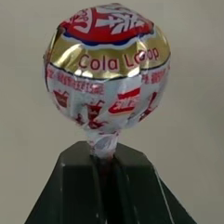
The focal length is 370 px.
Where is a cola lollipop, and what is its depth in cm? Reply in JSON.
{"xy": [106, 66], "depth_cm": 7.5}
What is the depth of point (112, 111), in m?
0.08
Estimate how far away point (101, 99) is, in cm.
7.7
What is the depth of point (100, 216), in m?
0.07
